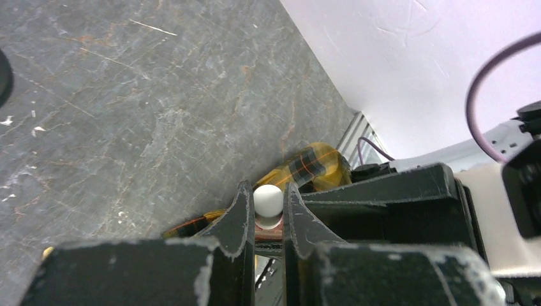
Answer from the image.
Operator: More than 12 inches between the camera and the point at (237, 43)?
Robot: yes
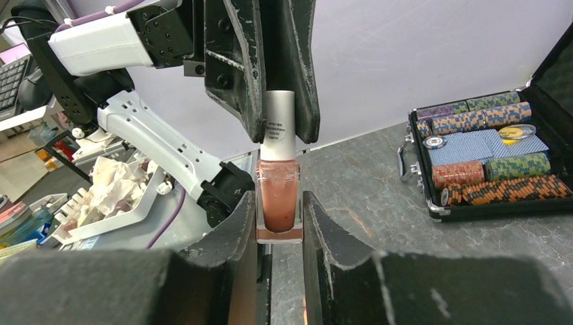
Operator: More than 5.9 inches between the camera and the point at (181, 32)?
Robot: yes
